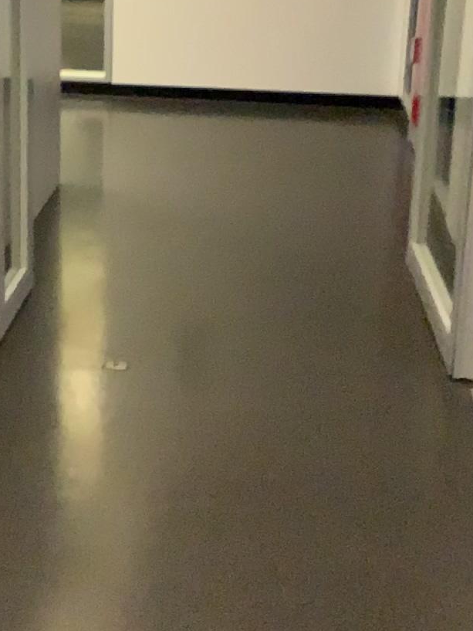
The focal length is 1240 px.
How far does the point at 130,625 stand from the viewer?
7.88 ft

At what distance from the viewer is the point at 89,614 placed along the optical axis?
2.42m

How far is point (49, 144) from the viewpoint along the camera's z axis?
171 inches

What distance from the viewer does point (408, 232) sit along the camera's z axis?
13.8 ft

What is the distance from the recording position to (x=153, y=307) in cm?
381

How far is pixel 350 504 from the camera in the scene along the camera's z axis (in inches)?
112

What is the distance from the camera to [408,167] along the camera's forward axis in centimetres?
432

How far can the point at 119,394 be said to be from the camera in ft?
10.8

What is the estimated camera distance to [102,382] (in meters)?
3.33
